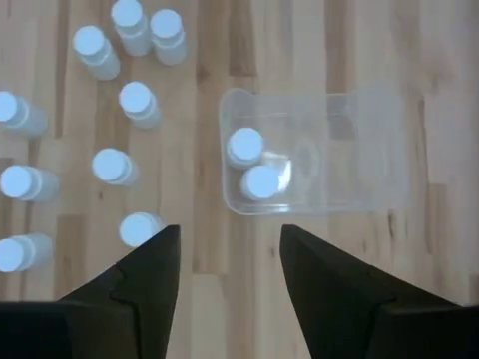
Which side border of the image, left or right, has less space between it and the bottle at pixel column 92, row 45? -> left
If this photo were turned upside down, which would then appear lower in it: the bottle at pixel column 92, row 45 or the cap at pixel column 110, row 165? -> the bottle
If you counted objects on each side of the photo's vertical midline, which side's count, right or left, would include the bottle at pixel column 92, row 45? -> left
